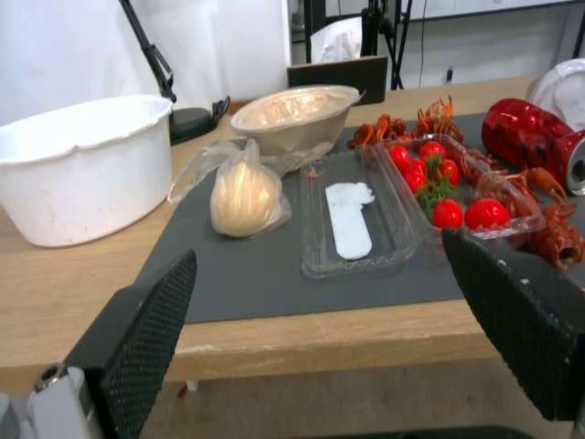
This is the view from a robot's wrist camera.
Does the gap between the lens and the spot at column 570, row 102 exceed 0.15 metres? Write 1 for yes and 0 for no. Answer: 1
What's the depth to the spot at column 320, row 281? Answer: 0.26 metres
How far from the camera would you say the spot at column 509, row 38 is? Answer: 2.55 metres
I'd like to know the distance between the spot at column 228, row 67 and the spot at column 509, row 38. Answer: 2.89 metres
